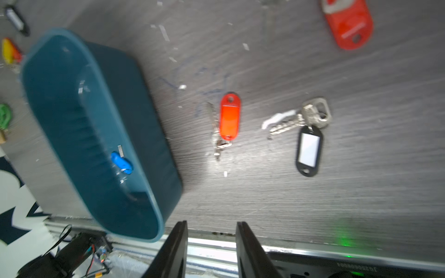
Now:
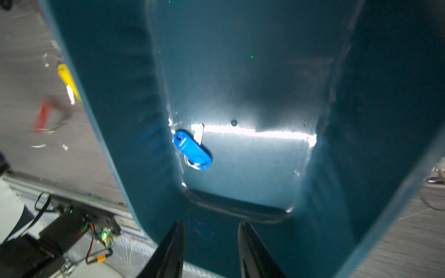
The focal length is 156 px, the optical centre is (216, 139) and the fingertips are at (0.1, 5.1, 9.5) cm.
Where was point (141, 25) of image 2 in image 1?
[78, 104]
